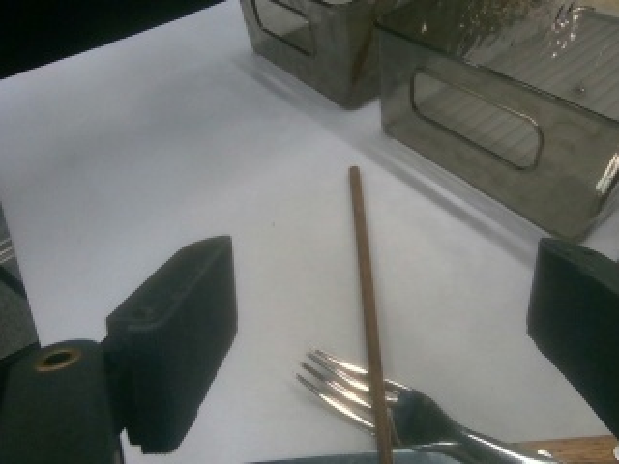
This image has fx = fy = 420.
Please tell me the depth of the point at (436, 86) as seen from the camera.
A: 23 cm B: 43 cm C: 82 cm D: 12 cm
A
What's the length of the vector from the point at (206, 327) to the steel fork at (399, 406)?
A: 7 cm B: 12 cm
B
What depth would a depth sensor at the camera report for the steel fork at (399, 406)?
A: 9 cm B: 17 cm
B
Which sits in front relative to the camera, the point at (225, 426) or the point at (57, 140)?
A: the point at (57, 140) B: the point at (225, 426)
B
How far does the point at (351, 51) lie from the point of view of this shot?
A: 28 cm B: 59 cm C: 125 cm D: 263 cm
A
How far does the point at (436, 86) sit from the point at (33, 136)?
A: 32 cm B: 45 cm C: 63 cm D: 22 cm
A
